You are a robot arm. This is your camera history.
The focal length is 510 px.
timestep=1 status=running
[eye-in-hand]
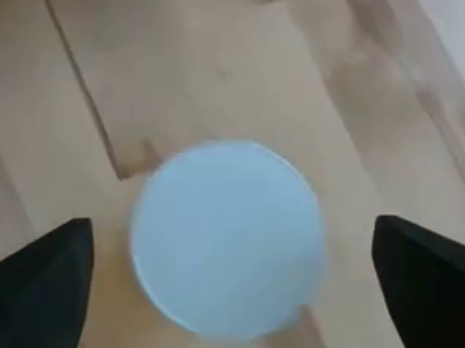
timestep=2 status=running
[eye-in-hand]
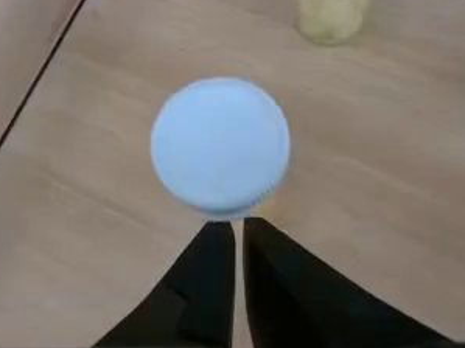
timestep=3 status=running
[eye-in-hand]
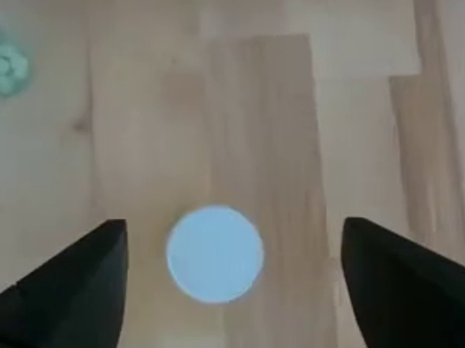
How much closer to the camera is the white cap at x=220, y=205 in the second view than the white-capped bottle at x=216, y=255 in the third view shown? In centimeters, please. 4.7 centimeters
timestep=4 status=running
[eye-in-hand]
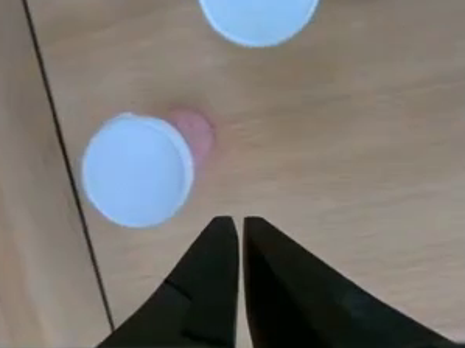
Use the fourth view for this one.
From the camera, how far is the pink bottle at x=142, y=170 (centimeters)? 12.1 centimeters
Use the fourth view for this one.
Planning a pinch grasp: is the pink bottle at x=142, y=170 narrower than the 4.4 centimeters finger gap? yes
